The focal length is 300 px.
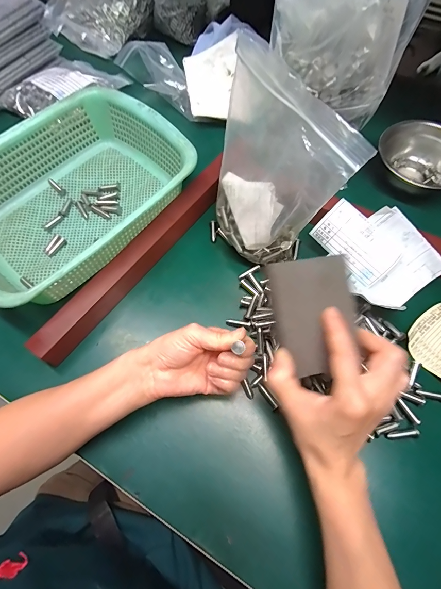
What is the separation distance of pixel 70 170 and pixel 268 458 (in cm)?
47.0

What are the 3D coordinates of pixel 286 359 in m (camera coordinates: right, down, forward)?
(0.054, 0.054, 0.246)

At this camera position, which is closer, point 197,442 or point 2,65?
point 197,442

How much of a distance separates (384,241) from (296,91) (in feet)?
0.697

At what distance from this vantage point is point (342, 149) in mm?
222

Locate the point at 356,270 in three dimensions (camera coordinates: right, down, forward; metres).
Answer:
(0.168, -0.030, 0.369)

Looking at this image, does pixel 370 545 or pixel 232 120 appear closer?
pixel 370 545

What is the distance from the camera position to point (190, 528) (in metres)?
0.280

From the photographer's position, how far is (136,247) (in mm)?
366

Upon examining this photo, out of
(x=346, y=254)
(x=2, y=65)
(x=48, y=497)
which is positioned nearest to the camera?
(x=346, y=254)

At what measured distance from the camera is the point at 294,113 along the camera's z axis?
24.0cm

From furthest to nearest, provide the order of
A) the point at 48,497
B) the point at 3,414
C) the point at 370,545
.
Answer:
the point at 48,497
the point at 3,414
the point at 370,545

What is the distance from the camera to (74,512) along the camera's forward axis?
14.50 inches

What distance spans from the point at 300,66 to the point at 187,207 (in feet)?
0.651

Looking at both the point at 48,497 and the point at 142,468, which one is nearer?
the point at 142,468

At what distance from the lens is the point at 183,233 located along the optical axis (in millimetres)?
416

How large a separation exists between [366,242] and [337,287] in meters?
0.142

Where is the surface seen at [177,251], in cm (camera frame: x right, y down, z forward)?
(-5.8, -5.8, 40.7)

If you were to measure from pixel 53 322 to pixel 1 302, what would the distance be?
0.051 meters

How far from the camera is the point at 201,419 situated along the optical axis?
0.320m

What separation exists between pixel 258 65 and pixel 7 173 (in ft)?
1.164

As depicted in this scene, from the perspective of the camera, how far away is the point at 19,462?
0.867 ft

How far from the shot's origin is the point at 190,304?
392mm
